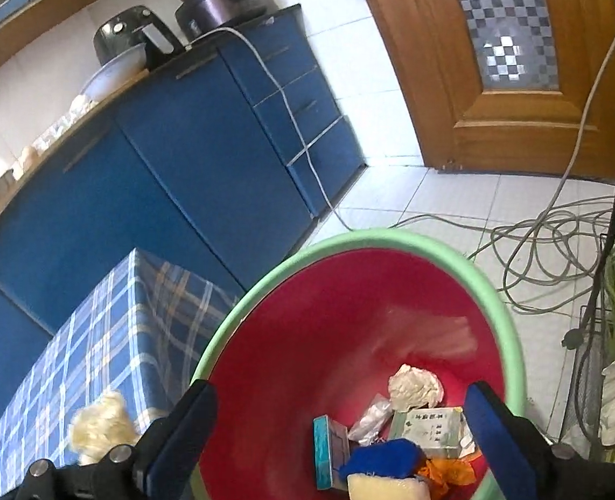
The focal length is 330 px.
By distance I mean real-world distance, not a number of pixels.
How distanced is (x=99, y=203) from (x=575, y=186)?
4.591 ft

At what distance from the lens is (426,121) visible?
104.3cm

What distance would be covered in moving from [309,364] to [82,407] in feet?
0.843

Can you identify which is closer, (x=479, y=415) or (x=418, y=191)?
(x=479, y=415)

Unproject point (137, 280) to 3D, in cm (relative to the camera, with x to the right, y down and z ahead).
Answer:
(-21.8, 3.2, 38.2)

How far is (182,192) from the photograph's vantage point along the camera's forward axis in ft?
2.783

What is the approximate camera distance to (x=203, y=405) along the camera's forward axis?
95 millimetres

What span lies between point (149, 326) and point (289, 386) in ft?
0.523

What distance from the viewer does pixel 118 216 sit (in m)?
0.720

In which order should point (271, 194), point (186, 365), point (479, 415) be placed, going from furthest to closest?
point (271, 194) > point (186, 365) > point (479, 415)

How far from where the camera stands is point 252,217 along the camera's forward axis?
1.039m

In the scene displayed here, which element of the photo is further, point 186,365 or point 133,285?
point 186,365

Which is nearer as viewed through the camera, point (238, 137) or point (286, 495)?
point (286, 495)

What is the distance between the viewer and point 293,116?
1097mm

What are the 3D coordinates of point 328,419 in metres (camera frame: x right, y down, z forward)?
(0.021, 0.195, 0.345)

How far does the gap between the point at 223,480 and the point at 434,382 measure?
0.868 feet

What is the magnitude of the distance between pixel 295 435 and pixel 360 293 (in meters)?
0.177

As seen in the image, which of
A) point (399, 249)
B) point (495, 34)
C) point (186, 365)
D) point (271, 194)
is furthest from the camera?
point (271, 194)

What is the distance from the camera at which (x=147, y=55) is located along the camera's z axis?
0.759 m

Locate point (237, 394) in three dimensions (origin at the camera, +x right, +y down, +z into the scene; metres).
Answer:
(-0.065, 0.127, 0.272)

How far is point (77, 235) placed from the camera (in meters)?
0.643

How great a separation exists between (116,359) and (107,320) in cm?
9.1

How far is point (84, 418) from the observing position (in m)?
0.141
